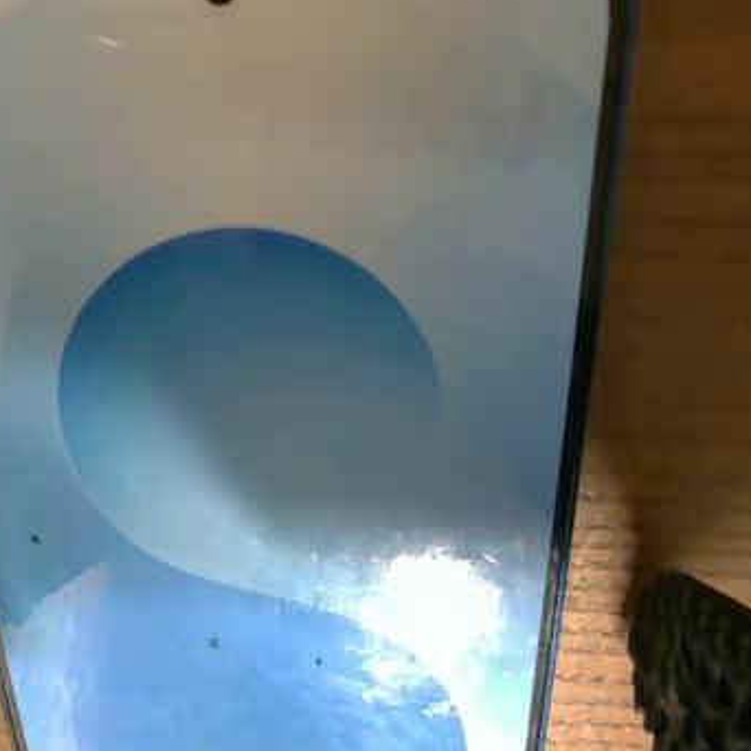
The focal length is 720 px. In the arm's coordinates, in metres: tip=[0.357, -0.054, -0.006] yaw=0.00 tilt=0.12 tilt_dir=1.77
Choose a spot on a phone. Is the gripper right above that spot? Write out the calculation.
Phone: pixel (244, 172)
Where the gripper would land: (290, 613)
Offset right in the image ≈ -0.005 m
Offset up in the image ≈ 0.058 m
Image right, in the arm's axes = (cos(yaw), sin(yaw)) = (cos(0.00), sin(0.00)) = (1.000, 0.000)
Image up, in the arm's axes = (-sin(yaw), cos(yaw)) = (0.000, 1.000)
Move = offset right * image right + offset up * image up = -0.005 * (1.000, 0.000) + 0.058 * (0.000, 1.000) = (-0.005, 0.058) m
New position = tip + move = (0.357, -0.054) + (-0.005, 0.058) = (0.352, 0.004) m
Distance to move = sqrt((-0.005)^2 + 0.058^2) = 0.058 m
Lined up (within 0.02 m)? 0.058 >= 0.02, so no
